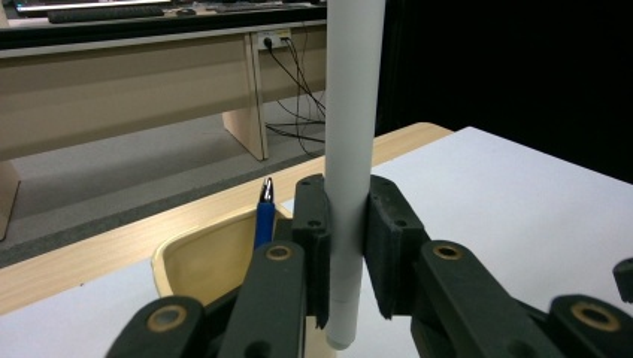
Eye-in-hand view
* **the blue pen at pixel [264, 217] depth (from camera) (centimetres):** 19.8
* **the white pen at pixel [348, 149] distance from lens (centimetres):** 8.6
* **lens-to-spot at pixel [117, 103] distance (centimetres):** 134.8
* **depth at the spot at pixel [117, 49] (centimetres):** 126.4
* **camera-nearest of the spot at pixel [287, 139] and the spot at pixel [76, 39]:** spot at pixel [76, 39]
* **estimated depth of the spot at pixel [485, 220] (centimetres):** 36.8
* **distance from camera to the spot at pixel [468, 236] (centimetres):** 34.7
